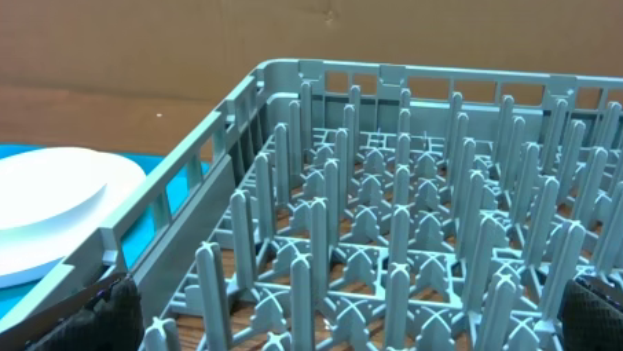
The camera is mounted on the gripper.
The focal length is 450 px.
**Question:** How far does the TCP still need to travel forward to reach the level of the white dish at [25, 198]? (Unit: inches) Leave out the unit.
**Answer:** 8.7

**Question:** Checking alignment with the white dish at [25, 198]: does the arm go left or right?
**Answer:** left

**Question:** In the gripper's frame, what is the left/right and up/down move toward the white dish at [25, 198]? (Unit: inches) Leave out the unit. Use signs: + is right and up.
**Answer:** [-10.1, -4.7]

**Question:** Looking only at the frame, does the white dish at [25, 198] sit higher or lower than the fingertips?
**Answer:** higher

